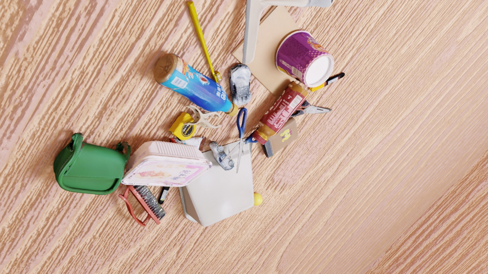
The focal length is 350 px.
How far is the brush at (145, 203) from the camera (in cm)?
84.6
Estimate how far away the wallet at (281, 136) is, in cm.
99.8
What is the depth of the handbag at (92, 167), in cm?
70.8
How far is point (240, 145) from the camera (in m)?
0.884
